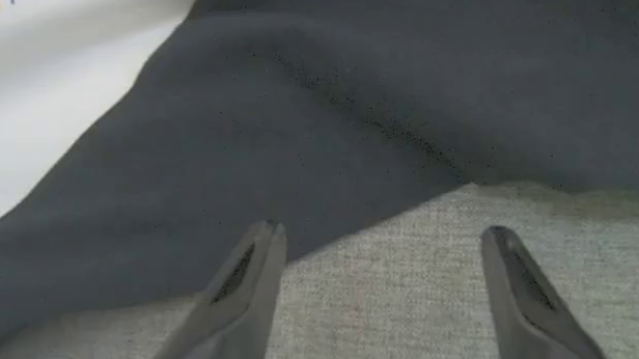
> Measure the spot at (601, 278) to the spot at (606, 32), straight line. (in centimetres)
6.5cm
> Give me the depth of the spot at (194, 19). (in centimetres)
17.5cm
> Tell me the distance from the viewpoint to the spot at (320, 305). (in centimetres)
12.8cm
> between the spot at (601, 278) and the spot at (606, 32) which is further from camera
The spot at (606, 32)
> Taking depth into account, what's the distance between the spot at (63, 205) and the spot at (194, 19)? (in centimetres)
7.3cm
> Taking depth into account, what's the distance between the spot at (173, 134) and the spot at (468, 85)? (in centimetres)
8.9cm
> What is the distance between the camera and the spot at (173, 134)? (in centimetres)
16.1cm
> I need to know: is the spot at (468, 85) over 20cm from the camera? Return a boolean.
False
